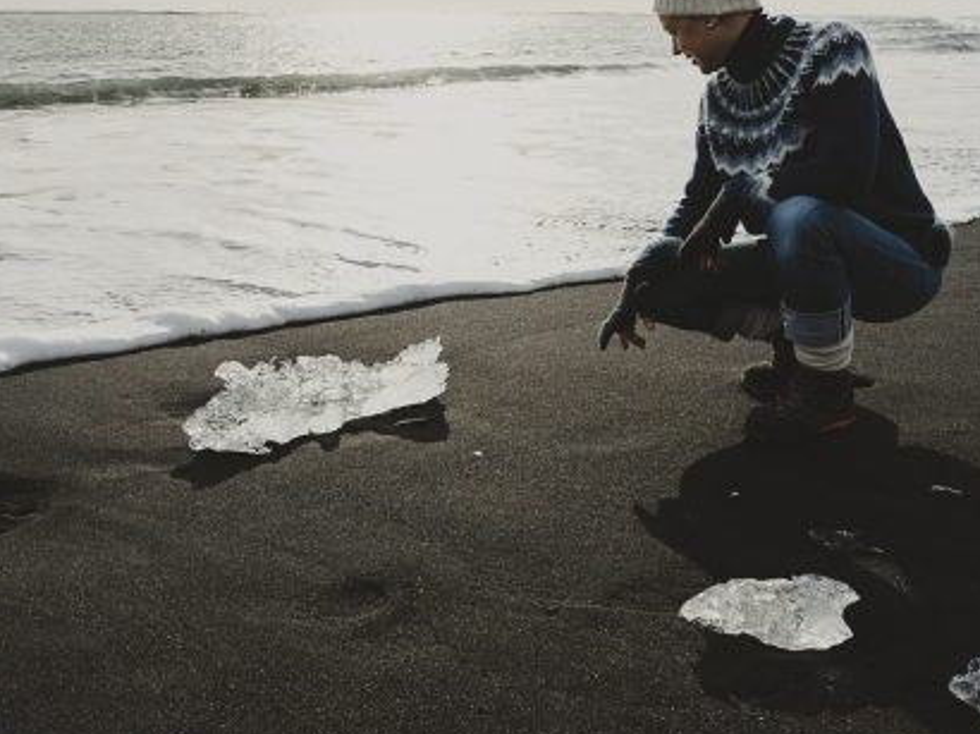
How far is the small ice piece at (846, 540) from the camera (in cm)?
271.6
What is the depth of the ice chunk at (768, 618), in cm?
235.2
